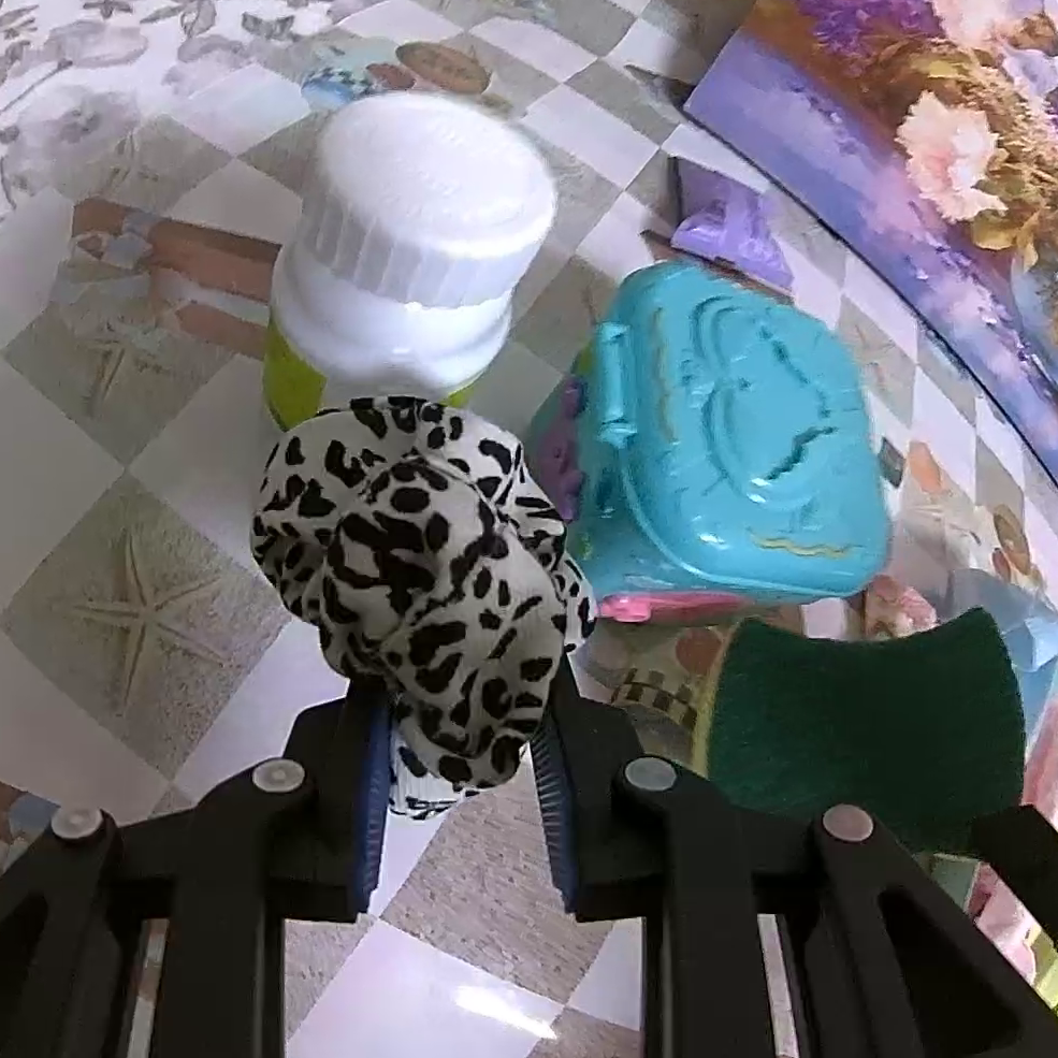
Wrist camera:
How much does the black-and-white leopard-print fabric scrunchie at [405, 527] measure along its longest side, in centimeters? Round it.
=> 6 cm
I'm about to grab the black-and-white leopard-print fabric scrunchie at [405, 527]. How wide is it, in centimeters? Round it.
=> 4 cm
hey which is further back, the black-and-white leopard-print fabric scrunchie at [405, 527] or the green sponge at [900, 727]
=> The green sponge
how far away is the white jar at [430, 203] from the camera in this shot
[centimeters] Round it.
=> 11 cm
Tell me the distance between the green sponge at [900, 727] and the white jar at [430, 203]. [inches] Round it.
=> 6 in
